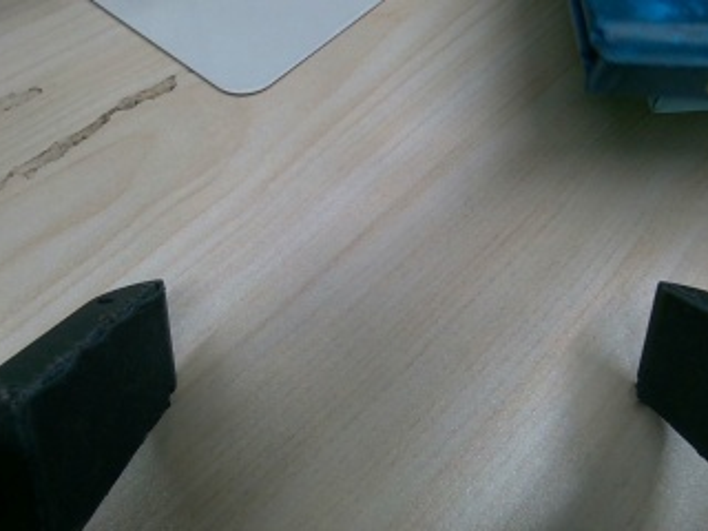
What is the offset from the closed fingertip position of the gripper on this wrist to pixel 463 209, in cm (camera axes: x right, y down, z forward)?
(1.5, -2.1, 0.1)

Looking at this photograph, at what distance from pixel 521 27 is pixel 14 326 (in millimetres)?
155

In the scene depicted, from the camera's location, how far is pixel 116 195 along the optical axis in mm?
118

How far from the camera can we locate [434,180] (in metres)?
0.119

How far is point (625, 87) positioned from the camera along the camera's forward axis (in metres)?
0.101

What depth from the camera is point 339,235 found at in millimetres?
112

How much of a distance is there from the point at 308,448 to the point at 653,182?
0.338 ft

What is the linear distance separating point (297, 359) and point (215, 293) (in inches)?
0.95

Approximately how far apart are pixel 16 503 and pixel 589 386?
3.73 inches

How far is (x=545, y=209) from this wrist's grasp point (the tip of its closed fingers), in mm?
40

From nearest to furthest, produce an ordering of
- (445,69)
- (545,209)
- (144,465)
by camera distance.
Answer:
1. (144,465)
2. (545,209)
3. (445,69)

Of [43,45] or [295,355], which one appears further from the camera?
[43,45]

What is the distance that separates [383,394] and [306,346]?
0.74 inches

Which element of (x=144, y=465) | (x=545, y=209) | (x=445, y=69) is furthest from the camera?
(x=445, y=69)

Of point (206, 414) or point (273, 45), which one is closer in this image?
point (206, 414)

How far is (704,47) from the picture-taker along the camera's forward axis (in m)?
0.094

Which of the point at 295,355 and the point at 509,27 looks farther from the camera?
the point at 509,27

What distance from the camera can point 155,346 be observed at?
3.07 inches

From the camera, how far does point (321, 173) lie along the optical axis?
12.0cm

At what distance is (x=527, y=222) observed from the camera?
0.370ft

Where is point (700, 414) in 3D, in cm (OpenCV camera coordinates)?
(5.4, 2.3, 7.3)

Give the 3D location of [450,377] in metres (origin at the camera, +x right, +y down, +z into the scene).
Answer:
(0.019, 0.023, 0.097)

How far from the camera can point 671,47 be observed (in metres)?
0.095

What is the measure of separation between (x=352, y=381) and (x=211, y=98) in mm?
87

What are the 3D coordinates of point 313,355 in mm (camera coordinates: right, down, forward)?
(-8, 19, 100)

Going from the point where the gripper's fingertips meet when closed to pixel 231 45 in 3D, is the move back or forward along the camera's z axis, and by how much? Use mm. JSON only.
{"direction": "forward", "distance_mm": 28}

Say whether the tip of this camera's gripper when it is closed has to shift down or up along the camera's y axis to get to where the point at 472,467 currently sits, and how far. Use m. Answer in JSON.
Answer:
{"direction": "down", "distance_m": 0.030}
